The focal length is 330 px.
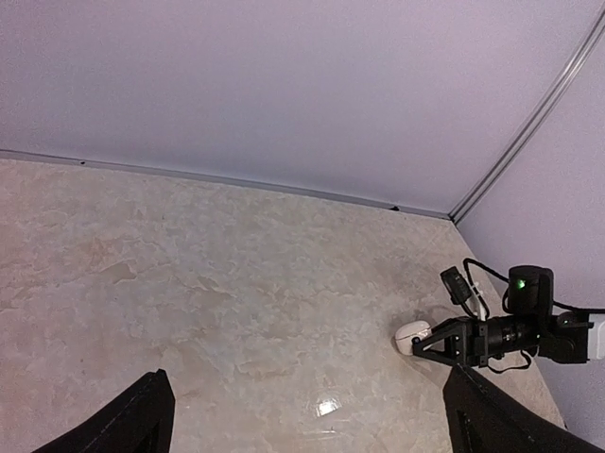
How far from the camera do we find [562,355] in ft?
1.070

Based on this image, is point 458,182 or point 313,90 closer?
point 313,90

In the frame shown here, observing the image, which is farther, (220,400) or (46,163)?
(46,163)

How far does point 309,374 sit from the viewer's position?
0.375m

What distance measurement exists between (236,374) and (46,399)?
207mm

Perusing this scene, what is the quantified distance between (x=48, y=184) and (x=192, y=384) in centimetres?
35.0

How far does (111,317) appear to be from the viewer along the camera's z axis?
31.6cm

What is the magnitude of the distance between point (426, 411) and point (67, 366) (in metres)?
0.446

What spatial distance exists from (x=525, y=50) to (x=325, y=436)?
0.781m

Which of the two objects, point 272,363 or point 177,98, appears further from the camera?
point 177,98

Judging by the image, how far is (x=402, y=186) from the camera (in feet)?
2.462

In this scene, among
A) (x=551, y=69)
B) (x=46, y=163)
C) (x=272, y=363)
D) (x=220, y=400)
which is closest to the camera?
(x=220, y=400)

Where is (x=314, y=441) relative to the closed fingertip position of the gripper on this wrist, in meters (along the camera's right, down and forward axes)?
(0.010, 0.184, 0.220)

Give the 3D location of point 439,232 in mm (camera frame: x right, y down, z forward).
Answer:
(327, 13, 763)

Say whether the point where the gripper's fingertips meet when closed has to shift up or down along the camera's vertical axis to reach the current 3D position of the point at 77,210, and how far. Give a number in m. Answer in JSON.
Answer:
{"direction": "up", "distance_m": 0.073}

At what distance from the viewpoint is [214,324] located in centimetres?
36.9

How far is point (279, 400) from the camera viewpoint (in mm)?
336

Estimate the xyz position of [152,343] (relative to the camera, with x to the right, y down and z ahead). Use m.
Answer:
(-0.162, 0.125, 0.320)

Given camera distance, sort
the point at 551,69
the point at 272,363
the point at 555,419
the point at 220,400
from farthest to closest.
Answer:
the point at 551,69, the point at 555,419, the point at 272,363, the point at 220,400

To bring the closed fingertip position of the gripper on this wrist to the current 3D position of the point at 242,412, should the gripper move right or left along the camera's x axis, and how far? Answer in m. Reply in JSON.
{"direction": "left", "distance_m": 0.065}

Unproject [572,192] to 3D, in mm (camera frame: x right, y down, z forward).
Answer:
(631, -82, 605)

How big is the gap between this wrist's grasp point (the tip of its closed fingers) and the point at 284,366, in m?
0.298

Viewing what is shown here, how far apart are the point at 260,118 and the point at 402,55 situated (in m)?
0.264

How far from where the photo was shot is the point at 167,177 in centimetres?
50.4

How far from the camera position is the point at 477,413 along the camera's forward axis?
0.072 m

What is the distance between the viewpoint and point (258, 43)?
42.9 cm

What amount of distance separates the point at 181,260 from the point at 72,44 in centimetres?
34.5
